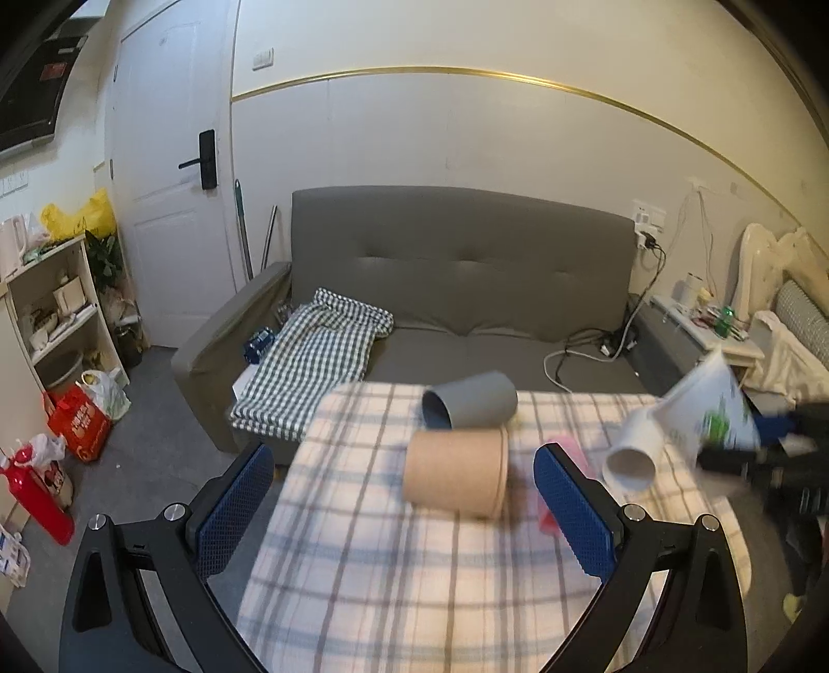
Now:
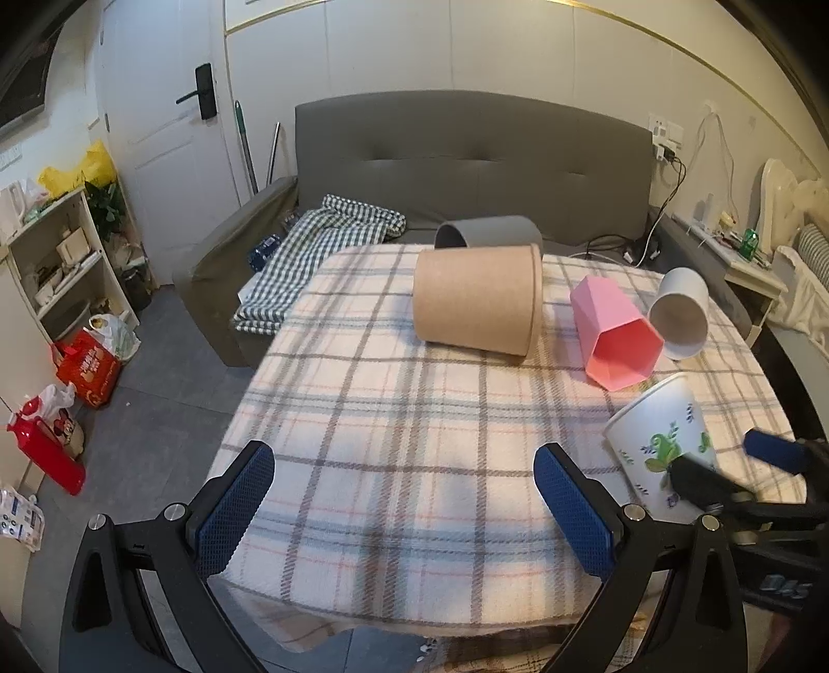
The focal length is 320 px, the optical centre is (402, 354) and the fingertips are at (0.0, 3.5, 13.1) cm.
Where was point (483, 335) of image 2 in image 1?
[457, 504]
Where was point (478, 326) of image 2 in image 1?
[454, 500]
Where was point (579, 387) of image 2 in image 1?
[533, 537]
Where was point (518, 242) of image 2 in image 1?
[493, 416]
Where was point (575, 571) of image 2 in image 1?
out of view
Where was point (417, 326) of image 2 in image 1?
[405, 490]
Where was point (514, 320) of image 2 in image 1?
[482, 499]
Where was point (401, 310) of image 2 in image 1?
[392, 465]
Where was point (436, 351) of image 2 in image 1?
[420, 508]
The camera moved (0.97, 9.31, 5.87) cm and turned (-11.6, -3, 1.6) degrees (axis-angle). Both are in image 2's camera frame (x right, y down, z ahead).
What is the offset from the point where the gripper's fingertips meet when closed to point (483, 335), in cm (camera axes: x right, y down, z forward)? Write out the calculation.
Same point in image 1: (457, 504)
Lens distortion: too large to triangulate
Estimated depth: about 21.6 cm
Right of the camera = (x - centre x) * depth / focal length = (483 - 402) * 21.6 / 320 = 5.5 cm
Down from the camera = (y - centre y) * depth / focal length = (335 - 354) * 21.6 / 320 = -1.3 cm
From the fingertips = (right, down, depth) - fingertips = (5.5, -1.3, 21.6) - (0.0, 3.5, 13.1) = (5.5, -4.8, 8.5) cm
Between the fingers? no
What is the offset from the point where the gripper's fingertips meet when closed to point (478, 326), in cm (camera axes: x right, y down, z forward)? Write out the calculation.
Same point in image 1: (454, 500)
Lens distortion: too large to triangulate
Estimated depth: about 21.2 cm
Right of the camera = (x - centre x) * depth / focal length = (478 - 402) * 21.2 / 320 = 5.0 cm
Down from the camera = (y - centre y) * depth / focal length = (326 - 354) * 21.2 / 320 = -1.9 cm
From the fingertips = (right, down, depth) - fingertips = (5.0, -1.9, 21.2) - (0.0, 3.5, 13.1) = (5.0, -5.4, 8.1) cm
Between the fingers? no
